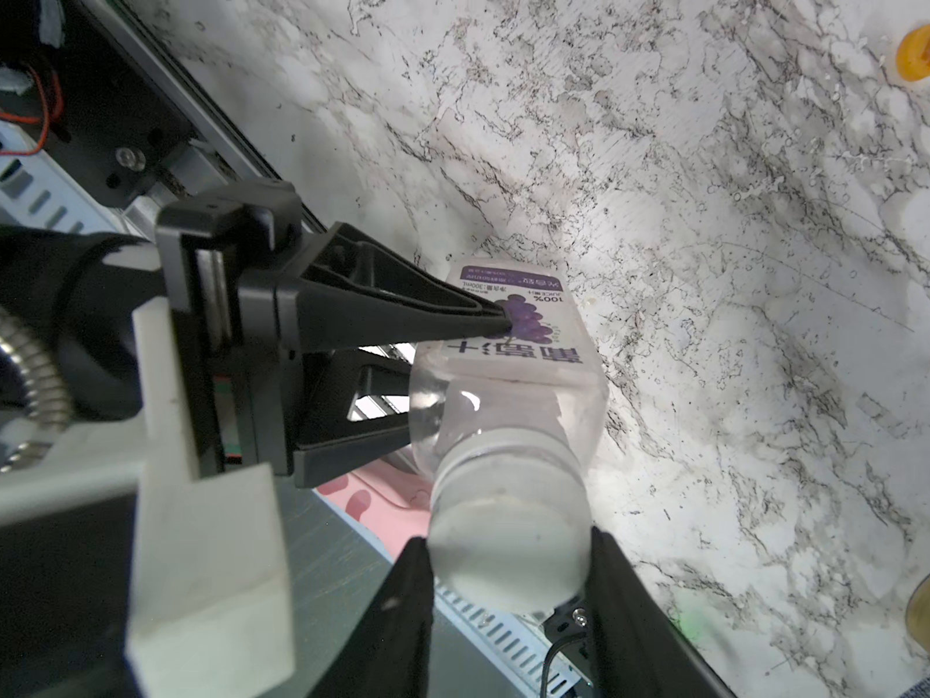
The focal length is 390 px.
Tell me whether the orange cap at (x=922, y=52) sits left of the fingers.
No.
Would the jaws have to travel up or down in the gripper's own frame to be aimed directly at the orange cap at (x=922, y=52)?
up
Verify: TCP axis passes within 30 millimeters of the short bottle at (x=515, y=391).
Yes.
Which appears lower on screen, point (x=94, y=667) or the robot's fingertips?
Point (x=94, y=667).
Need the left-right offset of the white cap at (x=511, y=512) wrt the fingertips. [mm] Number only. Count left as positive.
2
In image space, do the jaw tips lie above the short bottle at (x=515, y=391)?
No.
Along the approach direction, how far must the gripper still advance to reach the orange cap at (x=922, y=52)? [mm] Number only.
249
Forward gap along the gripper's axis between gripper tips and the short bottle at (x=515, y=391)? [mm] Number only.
47
